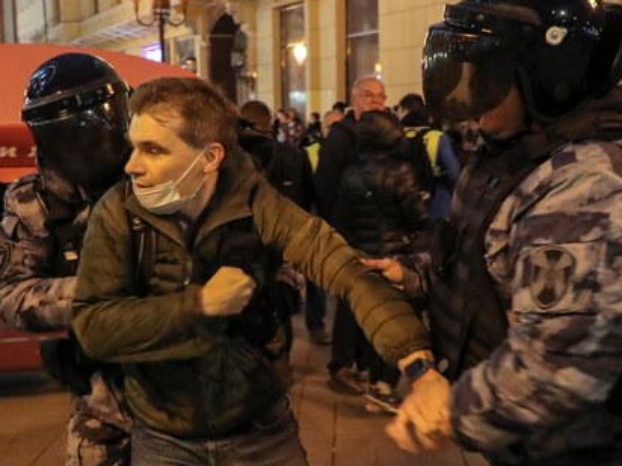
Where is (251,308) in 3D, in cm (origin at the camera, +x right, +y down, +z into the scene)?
(-15, 19, 251)

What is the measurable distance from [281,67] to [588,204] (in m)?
20.7

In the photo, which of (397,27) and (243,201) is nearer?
(243,201)

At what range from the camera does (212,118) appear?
244cm

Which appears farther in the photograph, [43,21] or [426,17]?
[43,21]

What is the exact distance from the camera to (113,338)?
2.27 metres

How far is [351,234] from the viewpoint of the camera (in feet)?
20.5

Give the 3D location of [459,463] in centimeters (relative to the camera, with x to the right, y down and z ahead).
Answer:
(73, 114, 496)

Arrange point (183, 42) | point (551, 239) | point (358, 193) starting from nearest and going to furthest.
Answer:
point (551, 239)
point (358, 193)
point (183, 42)

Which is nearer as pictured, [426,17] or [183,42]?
[426,17]

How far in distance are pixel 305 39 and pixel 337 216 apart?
14748mm

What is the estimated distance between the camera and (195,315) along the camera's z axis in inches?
85.8

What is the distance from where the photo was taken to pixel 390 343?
7.04 feet

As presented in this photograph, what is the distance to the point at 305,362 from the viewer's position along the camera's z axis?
7.23m

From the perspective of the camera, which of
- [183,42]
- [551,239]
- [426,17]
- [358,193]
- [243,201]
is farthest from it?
[183,42]

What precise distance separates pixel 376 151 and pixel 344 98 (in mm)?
13503

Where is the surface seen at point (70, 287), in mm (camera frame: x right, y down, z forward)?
(-671, 152, 2844)

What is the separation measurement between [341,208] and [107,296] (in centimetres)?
403

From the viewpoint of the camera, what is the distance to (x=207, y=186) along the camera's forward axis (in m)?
2.46

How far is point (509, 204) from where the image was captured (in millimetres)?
1815

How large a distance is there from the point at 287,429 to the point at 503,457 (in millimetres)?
848

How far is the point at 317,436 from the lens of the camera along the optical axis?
18.1ft

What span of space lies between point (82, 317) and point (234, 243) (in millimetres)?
397
